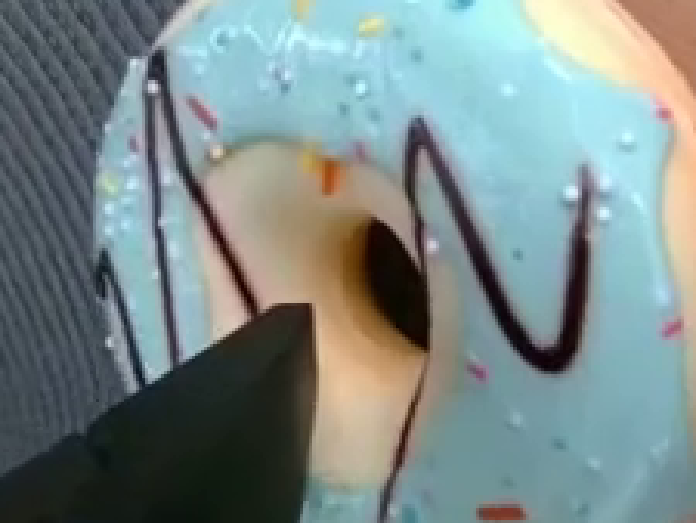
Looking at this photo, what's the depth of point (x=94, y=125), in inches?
Around 6.6in

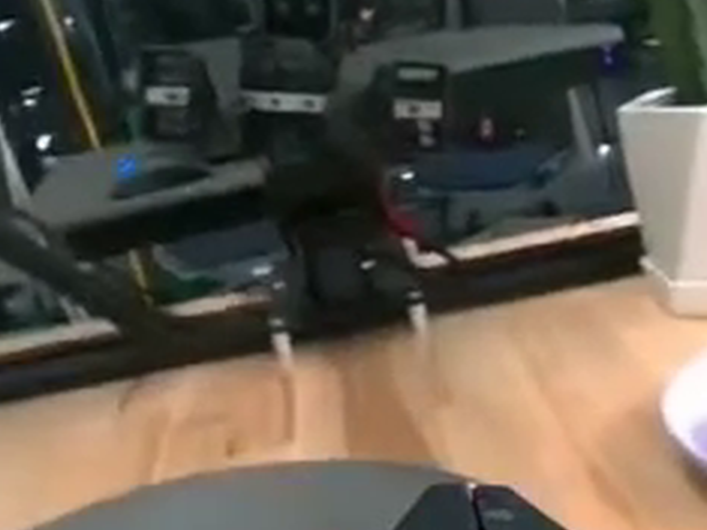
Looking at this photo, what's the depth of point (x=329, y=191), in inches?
Around 29.1in

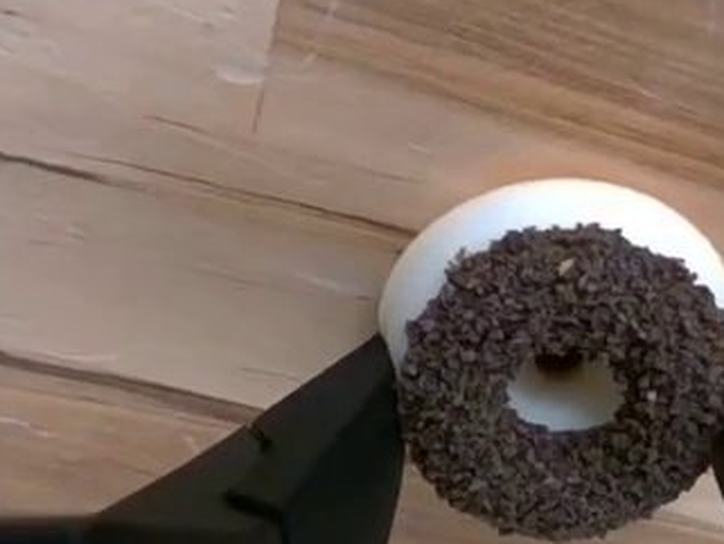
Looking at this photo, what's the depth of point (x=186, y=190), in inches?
Around 4.2in

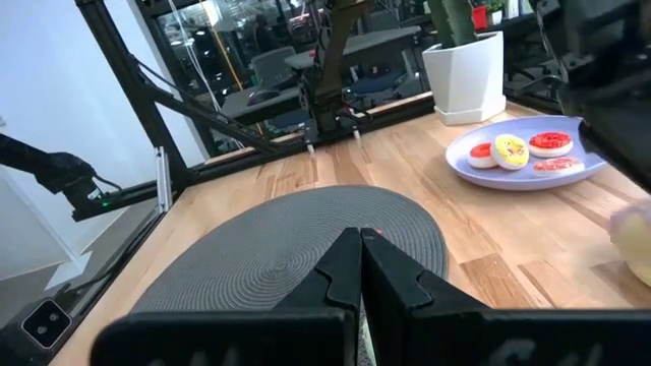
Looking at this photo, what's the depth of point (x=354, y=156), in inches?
Around 25.3in

